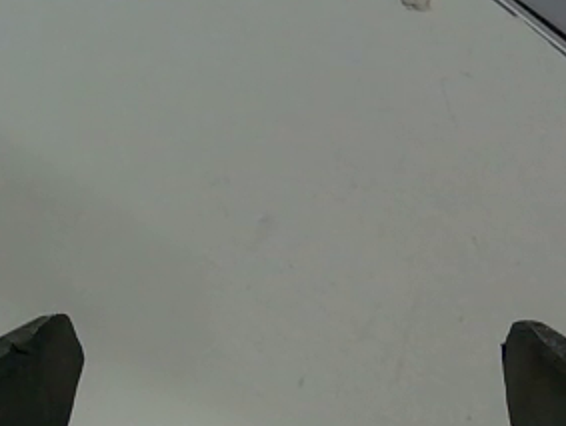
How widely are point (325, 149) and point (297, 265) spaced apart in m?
0.084

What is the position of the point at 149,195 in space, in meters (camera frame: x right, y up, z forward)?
(-0.076, 0.010, 0.453)

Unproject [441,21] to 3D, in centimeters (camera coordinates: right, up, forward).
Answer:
(11.9, 14.4, 59.1)

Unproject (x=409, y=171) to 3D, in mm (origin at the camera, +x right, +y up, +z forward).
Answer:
(85, 28, 528)

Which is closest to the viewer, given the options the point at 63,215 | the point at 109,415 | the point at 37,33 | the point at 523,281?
the point at 109,415

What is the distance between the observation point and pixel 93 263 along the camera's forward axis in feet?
1.399

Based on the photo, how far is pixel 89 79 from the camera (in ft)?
1.532

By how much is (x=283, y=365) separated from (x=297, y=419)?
31 mm

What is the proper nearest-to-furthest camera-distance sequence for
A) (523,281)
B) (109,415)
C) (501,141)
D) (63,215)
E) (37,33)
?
(109,415) < (63,215) < (37,33) < (523,281) < (501,141)

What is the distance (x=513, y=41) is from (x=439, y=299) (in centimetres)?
23.5

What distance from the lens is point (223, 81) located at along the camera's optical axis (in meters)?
0.501

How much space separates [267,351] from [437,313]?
0.392 feet

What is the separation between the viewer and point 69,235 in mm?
428

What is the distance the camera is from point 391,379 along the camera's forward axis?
466 mm

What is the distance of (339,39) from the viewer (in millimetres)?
548

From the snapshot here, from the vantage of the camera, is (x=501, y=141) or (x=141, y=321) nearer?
(x=141, y=321)

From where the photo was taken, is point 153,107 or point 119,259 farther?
point 153,107

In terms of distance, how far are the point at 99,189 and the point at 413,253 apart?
0.656 ft

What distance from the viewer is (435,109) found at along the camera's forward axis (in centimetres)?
55.7

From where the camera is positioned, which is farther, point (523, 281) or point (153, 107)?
point (523, 281)

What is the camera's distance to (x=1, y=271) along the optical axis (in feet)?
1.337

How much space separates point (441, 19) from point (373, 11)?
5.9cm

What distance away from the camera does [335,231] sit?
0.489 meters
